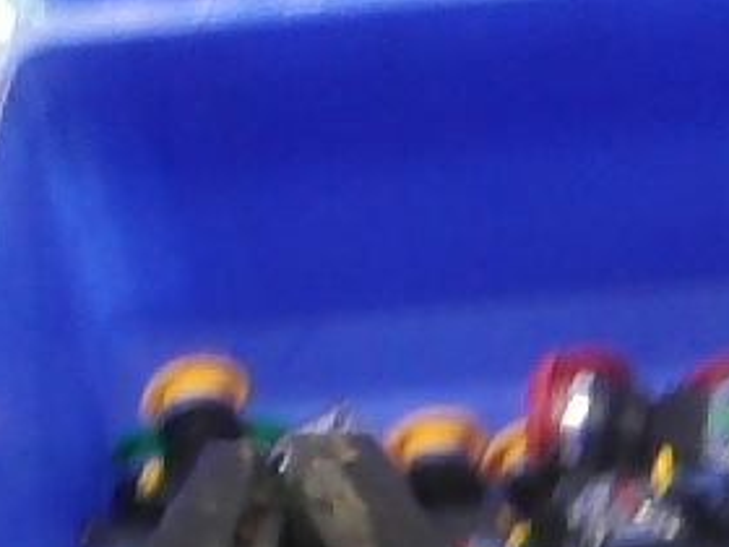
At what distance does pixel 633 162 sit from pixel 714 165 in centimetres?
3.1

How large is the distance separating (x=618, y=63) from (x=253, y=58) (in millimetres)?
133

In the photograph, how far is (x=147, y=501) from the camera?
0.44 metres

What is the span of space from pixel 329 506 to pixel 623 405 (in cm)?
30.6

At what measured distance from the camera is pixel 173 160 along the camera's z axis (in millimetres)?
488

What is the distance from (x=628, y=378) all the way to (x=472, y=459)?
0.06 meters

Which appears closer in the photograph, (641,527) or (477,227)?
(641,527)

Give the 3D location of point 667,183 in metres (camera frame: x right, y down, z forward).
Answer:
(0.119, -0.035, 0.510)

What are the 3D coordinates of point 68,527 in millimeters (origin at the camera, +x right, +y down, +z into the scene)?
(-102, 88, 440)

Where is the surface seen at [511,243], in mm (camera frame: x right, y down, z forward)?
(60, -12, 527)

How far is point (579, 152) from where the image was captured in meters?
0.50

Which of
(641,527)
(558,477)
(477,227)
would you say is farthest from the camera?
(477,227)

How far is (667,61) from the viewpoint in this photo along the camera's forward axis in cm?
47.2

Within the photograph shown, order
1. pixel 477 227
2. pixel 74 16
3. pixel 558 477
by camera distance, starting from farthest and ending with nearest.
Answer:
1. pixel 477 227
2. pixel 74 16
3. pixel 558 477

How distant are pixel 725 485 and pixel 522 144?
159 mm

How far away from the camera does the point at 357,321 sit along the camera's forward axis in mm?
550

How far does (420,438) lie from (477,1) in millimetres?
157

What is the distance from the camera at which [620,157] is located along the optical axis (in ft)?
1.64

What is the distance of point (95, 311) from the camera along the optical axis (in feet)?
1.69

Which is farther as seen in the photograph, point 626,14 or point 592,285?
point 592,285

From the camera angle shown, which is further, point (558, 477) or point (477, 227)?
point (477, 227)

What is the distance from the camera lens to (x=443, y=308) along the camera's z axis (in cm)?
54.9

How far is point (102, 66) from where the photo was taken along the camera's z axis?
0.46m
